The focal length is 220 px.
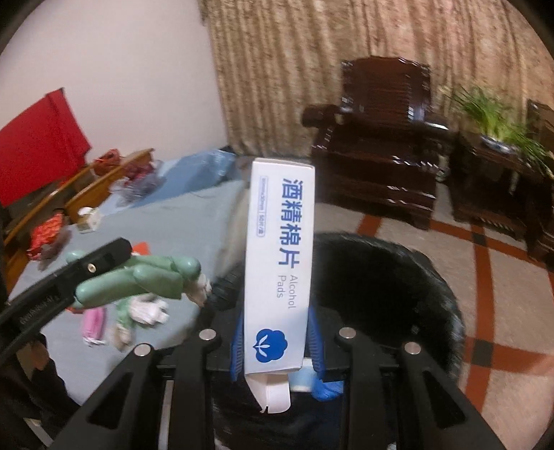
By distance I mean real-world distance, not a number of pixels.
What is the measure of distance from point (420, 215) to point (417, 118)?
0.768m

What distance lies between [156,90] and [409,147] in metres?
2.286

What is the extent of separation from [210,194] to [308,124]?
0.894 metres

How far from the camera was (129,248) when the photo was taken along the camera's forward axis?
13.9 centimetres

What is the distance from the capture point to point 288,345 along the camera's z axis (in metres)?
0.095

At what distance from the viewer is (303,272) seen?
0.321 feet

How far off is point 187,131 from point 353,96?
5.660 feet

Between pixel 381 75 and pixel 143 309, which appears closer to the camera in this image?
pixel 143 309

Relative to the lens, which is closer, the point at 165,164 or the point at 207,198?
the point at 207,198

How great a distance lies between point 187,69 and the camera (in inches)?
73.10

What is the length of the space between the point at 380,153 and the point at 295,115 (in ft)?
4.043

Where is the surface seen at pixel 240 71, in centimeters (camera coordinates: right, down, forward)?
(-40.0, -173.3, 200.8)

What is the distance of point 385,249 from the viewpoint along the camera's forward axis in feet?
0.996

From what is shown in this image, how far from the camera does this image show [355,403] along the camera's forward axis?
0.143 ft

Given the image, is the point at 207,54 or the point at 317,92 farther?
the point at 207,54

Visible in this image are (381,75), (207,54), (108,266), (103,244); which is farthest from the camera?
(207,54)

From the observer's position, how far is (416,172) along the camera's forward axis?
0.962 metres

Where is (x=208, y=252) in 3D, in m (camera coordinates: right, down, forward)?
(-0.121, 0.049, 0.374)

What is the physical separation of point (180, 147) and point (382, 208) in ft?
6.681

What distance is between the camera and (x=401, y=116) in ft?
4.259

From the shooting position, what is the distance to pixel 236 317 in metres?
0.090

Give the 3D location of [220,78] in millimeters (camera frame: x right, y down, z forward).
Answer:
(-678, -1792, 2197)

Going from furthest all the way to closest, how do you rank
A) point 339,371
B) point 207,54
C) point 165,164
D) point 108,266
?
1. point 207,54
2. point 165,164
3. point 108,266
4. point 339,371
